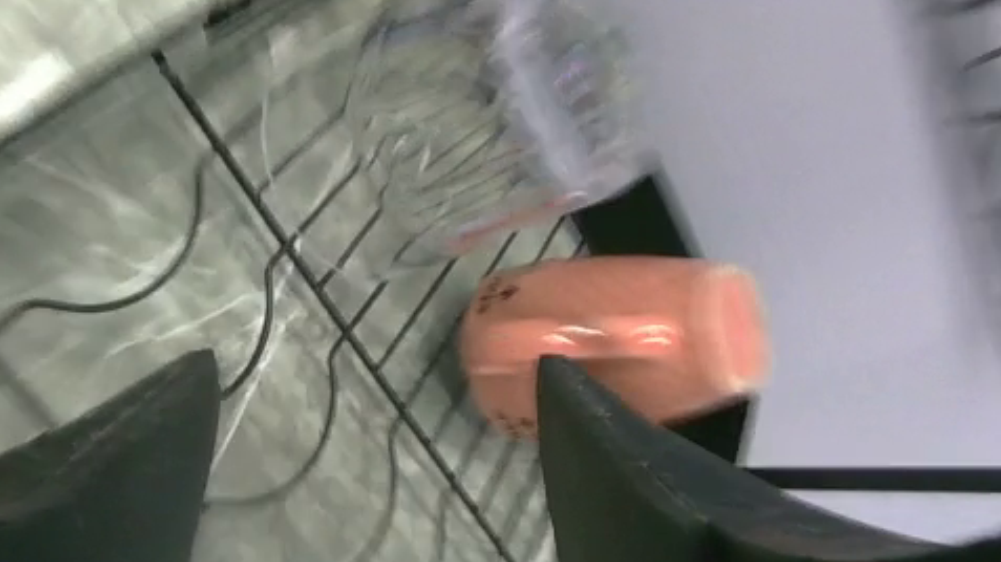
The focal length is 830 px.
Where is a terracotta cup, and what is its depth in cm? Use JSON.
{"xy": [668, 332], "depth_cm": 25.8}
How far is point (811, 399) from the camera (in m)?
0.438
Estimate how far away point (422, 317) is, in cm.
32.5
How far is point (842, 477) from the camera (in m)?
0.354
